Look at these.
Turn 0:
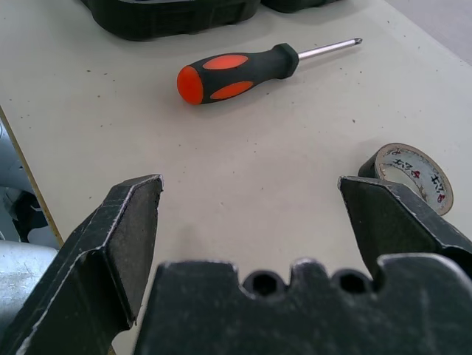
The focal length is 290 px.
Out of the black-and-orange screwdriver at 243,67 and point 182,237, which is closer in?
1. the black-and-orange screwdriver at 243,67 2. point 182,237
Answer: 2
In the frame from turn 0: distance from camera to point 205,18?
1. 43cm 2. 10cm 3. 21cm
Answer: 3
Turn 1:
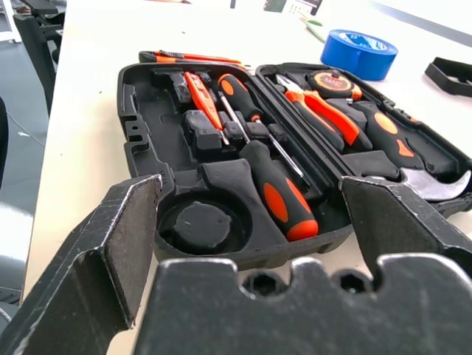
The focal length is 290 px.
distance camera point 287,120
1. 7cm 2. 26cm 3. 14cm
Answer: 2
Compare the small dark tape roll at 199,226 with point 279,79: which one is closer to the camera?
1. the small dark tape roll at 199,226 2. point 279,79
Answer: 1
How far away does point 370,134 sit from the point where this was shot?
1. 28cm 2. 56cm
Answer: 1
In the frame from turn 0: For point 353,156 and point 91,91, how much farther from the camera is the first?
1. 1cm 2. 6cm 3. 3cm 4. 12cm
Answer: 3
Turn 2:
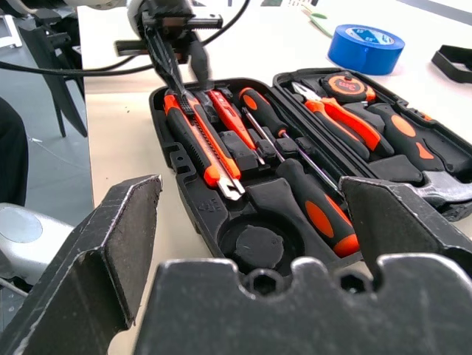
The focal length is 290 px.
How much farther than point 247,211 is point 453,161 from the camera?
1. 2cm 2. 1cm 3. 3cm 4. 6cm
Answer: 4
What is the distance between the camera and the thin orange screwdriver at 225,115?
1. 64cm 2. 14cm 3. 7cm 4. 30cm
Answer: 4
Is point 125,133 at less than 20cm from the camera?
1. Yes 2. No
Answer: 2
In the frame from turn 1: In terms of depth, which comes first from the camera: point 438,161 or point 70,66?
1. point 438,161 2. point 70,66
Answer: 1
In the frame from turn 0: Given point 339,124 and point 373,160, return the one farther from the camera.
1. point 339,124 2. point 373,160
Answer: 1
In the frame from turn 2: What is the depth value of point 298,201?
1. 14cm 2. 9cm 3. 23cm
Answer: 3
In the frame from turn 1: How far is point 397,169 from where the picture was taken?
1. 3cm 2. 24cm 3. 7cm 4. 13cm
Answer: 2
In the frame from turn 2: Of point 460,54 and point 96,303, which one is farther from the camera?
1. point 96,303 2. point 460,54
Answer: 2
